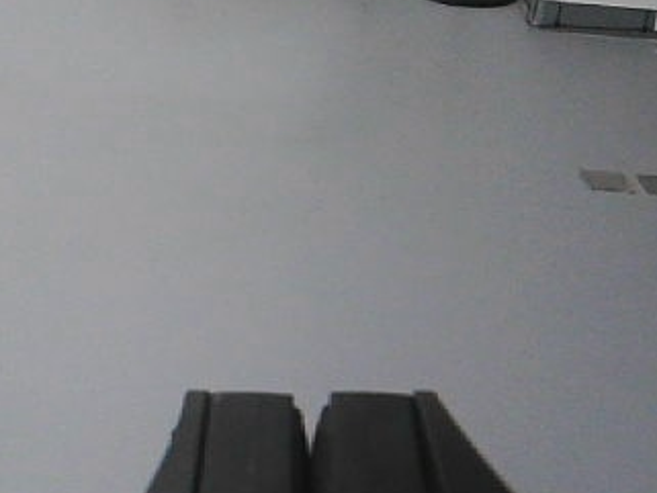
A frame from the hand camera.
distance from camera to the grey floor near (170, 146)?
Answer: About 242.7 centimeters.
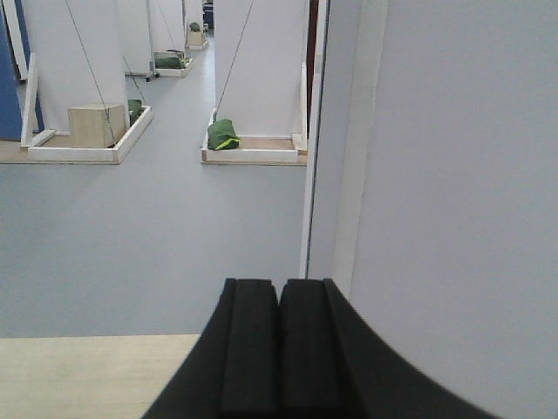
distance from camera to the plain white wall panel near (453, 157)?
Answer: About 52.2 centimeters.
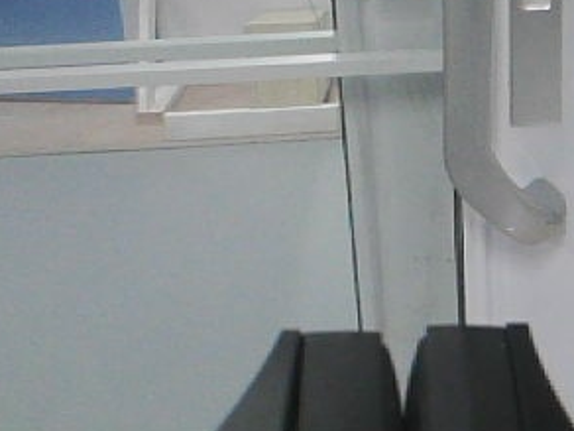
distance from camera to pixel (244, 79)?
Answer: About 51.8 centimeters.
